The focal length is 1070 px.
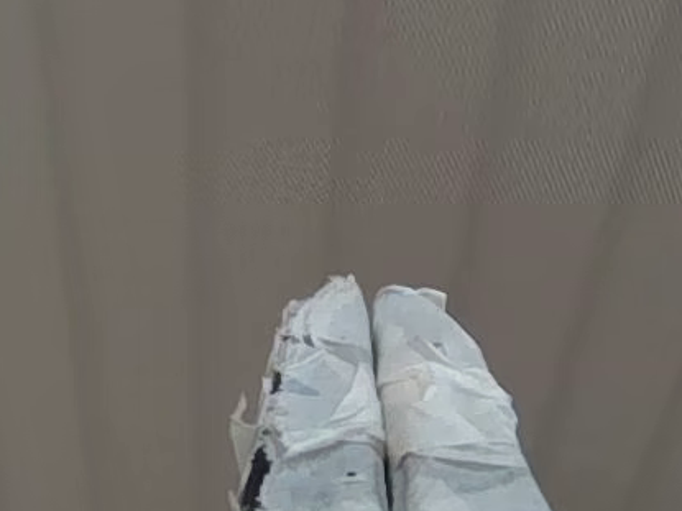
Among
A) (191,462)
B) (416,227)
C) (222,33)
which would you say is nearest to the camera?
(222,33)

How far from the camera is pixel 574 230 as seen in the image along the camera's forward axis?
14.34 inches

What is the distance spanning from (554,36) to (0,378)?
0.774ft

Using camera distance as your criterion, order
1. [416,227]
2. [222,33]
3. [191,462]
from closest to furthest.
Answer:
[222,33] < [416,227] < [191,462]

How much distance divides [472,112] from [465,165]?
0.018 m

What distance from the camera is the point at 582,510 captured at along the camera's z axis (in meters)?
0.448

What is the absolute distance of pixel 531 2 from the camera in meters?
0.318

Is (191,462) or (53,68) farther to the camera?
(191,462)

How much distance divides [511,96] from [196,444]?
0.617ft

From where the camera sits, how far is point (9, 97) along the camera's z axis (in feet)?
1.099

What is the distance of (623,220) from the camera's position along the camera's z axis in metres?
0.362

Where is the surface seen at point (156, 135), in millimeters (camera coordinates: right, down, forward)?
(-58, -37, 343)

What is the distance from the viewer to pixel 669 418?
416 millimetres

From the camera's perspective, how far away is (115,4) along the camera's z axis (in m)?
0.317

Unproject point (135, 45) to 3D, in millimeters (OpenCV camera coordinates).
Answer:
(-61, -62, 325)

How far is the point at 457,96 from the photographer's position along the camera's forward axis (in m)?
0.335

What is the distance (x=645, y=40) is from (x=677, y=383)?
142mm

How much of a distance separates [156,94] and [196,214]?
0.044 m

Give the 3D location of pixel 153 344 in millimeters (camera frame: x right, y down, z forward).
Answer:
(-69, 33, 393)

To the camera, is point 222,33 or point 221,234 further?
point 221,234

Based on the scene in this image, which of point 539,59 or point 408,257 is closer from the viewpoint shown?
point 539,59

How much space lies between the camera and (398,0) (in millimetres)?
317

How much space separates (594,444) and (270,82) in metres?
0.199
